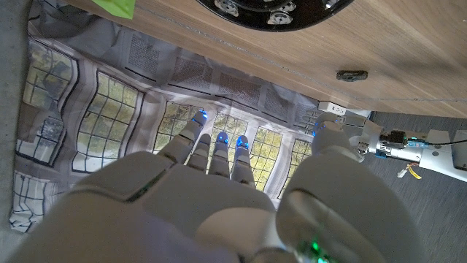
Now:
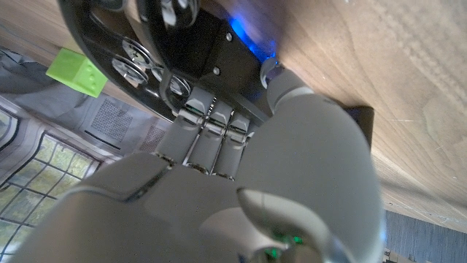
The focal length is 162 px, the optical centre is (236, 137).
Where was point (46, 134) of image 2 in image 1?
[99, 71]
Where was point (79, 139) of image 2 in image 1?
[123, 75]
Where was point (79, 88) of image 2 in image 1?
[116, 8]
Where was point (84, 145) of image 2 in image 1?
[128, 79]
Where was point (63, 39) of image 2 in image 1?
out of view
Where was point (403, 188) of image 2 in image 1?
[423, 64]
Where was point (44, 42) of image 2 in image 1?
out of view
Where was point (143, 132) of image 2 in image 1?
[171, 64]
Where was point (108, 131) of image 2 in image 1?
[143, 65]
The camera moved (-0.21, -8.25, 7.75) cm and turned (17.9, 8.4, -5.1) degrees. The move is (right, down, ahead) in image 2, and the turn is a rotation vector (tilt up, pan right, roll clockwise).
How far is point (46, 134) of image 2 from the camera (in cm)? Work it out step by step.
Same point in image 1: (99, 71)
Lens distortion: small, but non-square pixels can throw off triangulation
Estimated depth ≈ 50.7 cm
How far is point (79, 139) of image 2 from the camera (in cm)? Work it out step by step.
Same point in image 1: (123, 75)
Lens distortion: small, but non-square pixels can throw off triangulation
Estimated depth ≈ 56.1 cm
